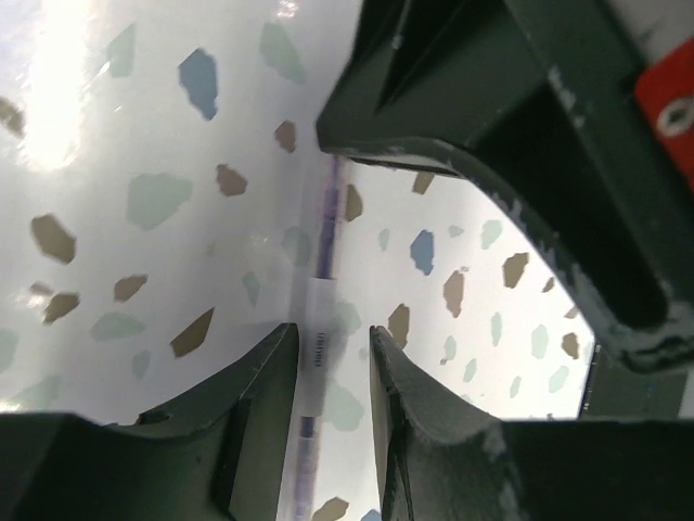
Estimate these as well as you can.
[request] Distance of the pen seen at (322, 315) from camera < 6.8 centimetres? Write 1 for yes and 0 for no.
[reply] 0
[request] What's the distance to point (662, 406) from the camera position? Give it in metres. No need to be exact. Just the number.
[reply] 0.29
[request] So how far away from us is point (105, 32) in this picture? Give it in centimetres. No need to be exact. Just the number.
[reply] 11
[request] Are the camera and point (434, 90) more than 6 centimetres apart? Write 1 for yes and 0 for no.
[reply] 1
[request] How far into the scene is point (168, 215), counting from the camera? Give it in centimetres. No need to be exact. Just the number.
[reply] 13
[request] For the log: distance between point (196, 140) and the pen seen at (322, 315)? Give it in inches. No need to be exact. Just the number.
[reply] 3
